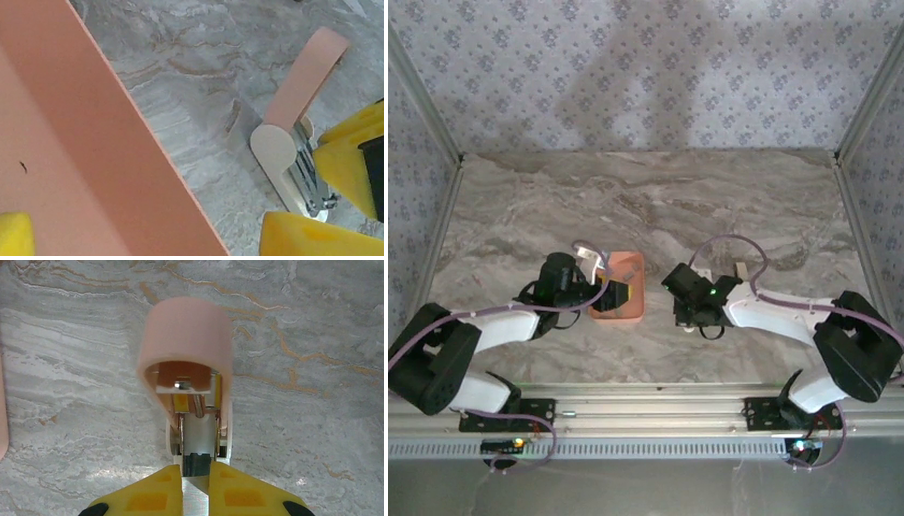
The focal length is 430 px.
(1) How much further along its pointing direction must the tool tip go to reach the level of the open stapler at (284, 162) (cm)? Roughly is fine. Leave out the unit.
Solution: 12
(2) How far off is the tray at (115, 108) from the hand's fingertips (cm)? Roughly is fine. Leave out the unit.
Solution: 6
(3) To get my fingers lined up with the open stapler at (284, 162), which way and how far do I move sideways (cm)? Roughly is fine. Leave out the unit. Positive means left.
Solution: -7
